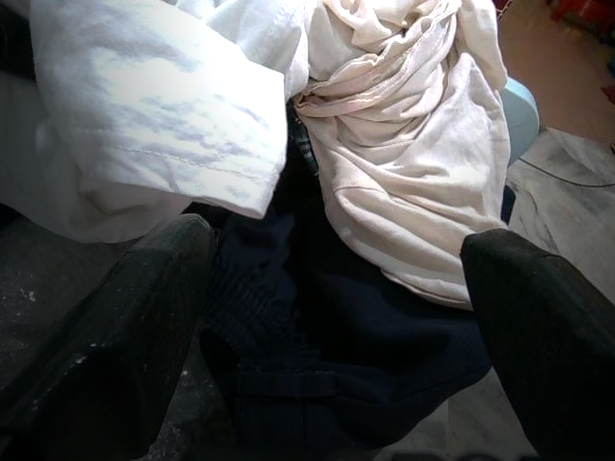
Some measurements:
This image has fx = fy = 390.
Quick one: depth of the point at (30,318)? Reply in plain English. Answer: That's 0.180 m.
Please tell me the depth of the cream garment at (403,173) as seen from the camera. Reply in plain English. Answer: Around 0.217 m.
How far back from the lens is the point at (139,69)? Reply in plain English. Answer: 0.126 m.
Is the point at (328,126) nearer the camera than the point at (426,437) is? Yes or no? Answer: Yes
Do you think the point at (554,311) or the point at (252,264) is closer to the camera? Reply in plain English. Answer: The point at (554,311) is closer to the camera.
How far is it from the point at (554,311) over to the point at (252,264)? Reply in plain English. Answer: Best guess: 0.173 m.
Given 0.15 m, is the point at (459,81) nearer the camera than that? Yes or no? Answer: No
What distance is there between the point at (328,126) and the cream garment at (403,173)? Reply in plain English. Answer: I get 0.051 m.
